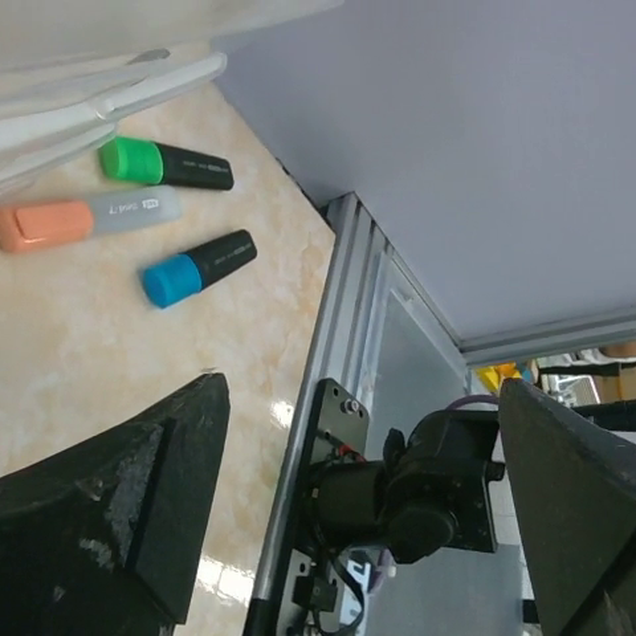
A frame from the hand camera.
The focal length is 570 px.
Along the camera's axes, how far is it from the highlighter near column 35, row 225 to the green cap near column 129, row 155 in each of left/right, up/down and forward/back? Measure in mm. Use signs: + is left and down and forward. -25, -50, +54
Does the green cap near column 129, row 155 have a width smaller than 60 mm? yes
